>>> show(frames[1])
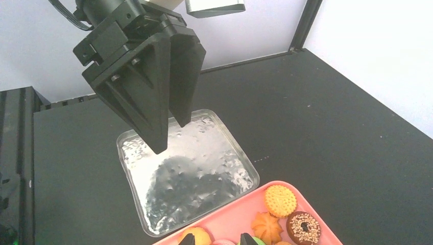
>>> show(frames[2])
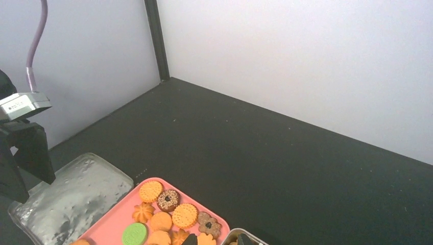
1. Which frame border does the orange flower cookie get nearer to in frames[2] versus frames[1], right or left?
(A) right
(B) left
(B)
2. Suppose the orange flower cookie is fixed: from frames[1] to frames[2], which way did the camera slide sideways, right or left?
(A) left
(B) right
(B)
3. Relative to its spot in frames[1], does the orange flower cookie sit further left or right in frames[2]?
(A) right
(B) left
(B)
